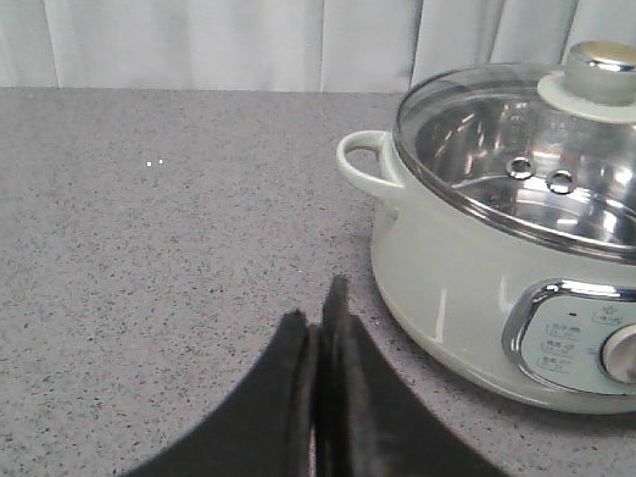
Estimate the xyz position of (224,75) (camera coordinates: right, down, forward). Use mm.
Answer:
(-115, -201, 733)

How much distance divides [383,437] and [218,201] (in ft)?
1.587

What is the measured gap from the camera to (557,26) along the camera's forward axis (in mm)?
729

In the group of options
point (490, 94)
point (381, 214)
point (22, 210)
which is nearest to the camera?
point (381, 214)

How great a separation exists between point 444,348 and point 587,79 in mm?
176

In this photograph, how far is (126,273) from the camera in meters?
0.462

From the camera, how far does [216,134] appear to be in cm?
64.6

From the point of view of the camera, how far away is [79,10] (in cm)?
66.3

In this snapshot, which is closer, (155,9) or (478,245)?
(478,245)

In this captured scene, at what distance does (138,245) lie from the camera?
489 mm

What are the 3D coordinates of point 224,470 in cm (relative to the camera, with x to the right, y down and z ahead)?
(-1.0, 2.5, 6.5)

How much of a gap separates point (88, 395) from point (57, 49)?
47.3 cm

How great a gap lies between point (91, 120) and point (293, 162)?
0.237 metres

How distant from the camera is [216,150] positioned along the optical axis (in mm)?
620

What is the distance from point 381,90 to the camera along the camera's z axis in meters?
0.754

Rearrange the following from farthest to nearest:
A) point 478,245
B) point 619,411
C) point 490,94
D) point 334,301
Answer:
1. point 490,94
2. point 619,411
3. point 478,245
4. point 334,301

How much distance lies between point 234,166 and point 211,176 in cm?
2.8

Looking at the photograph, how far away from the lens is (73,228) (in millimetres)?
505

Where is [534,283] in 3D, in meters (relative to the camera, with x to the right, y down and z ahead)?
(0.110, 0.023, 0.303)

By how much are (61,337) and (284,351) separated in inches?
13.69

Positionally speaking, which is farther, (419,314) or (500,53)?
(500,53)

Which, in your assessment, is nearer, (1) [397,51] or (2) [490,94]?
(2) [490,94]

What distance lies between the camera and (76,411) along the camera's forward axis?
1.194 ft
